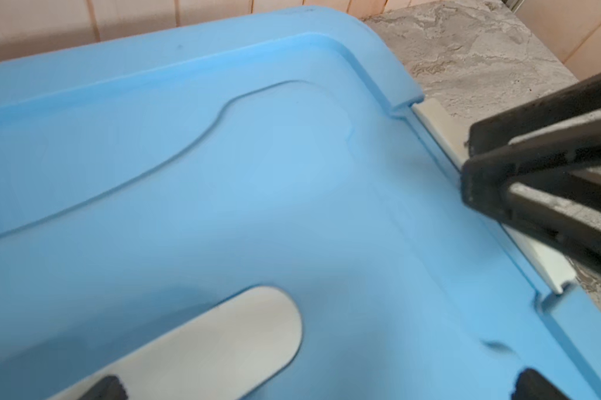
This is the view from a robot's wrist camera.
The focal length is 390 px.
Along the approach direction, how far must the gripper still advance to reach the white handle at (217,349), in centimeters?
1.7 cm
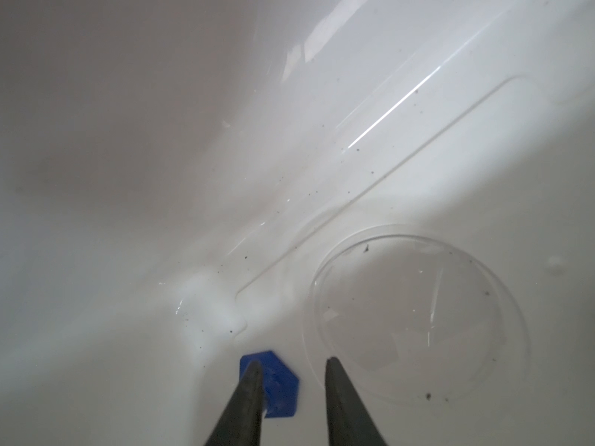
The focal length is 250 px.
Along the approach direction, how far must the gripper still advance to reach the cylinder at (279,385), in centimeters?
3.2 cm
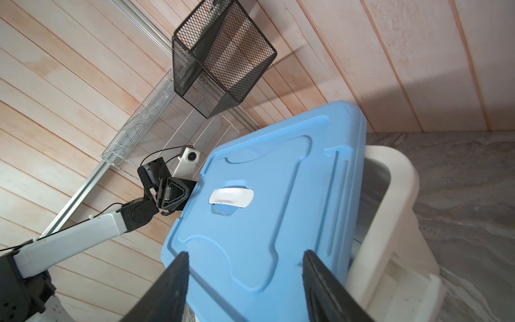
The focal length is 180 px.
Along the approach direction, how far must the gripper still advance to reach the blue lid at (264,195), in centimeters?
9.3 cm
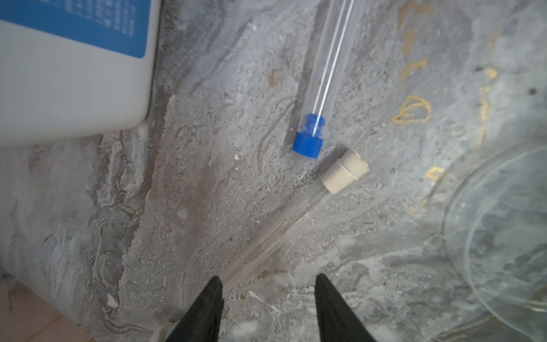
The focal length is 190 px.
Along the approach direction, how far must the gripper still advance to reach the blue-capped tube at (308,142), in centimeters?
3.8 cm
